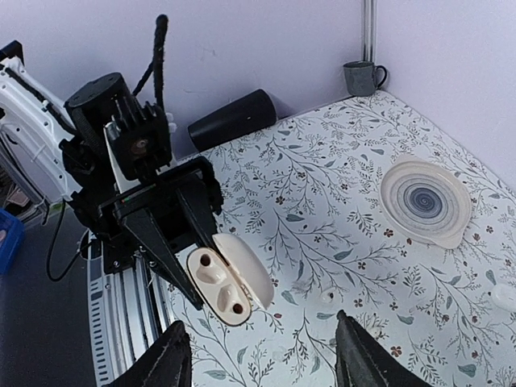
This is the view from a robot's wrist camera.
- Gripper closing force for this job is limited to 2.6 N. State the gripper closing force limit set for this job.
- 2.6 N
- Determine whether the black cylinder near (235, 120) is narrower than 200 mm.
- Yep.
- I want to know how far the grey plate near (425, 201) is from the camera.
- Around 443 mm.
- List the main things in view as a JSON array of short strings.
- ["robot arm", "gripper fingers", "white object with two holes", "mug", "plate", "black cylinder", "patterned tablecloth"]
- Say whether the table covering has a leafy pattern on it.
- Yes, it does.
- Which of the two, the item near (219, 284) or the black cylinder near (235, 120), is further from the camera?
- The black cylinder.
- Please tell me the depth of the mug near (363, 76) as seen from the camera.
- Around 680 mm.
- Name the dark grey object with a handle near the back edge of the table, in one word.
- Mug
